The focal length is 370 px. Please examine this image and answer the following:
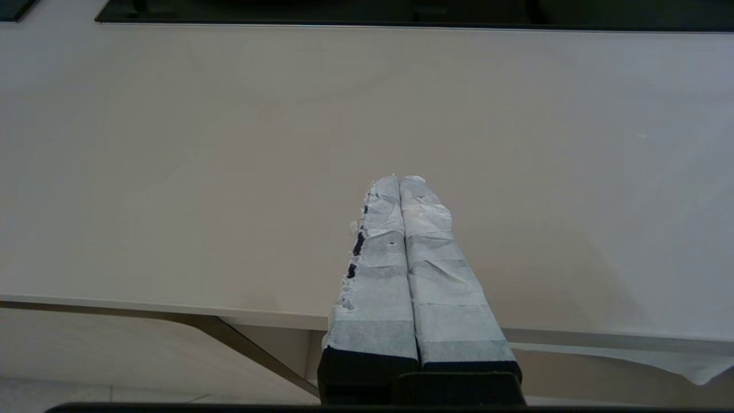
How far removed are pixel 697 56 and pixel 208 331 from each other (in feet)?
1.55

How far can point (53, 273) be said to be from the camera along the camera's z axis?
0.23m

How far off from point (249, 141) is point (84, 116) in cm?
14.7

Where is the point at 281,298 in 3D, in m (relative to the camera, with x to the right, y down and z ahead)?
(-0.052, 0.053, 0.227)

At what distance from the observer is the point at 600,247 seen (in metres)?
0.24

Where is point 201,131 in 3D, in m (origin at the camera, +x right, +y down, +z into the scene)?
(-0.133, -0.064, 0.297)

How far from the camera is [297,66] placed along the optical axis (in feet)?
1.10

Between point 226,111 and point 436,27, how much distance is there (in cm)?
21.6

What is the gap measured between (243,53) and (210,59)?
31mm

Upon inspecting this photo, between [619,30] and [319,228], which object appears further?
[619,30]

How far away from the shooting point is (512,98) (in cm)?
31.2

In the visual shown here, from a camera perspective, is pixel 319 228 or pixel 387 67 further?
pixel 387 67

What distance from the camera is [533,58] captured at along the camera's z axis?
340 millimetres

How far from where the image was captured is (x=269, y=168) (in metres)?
0.28

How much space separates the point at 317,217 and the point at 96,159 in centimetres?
18.3

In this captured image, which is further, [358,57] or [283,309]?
[358,57]

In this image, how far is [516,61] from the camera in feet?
1.11

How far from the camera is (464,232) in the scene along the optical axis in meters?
0.25

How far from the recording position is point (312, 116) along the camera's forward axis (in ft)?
1.00

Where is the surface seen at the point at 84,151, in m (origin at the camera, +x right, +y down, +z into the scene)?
(-0.221, -0.048, 0.288)
